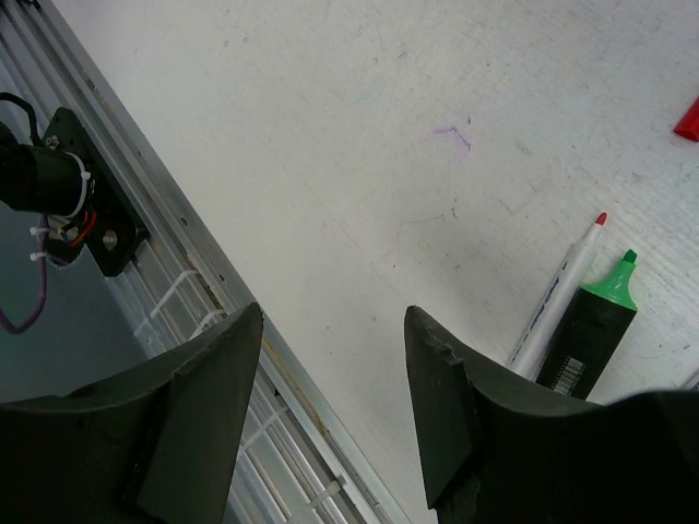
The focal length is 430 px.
### The green cap, left of the hand or right of it?
Right

### Along the gripper's pointing direction, how far is the fingertip plane from the green cap in mm?
~46 mm

### You're trying to reach the thin white pen located at (525, 360). Move left or right?
Right

### Teleop check — nudging the hand 19 mm forward, would it still be short of the thin white pen located at (525, 360)?
Yes

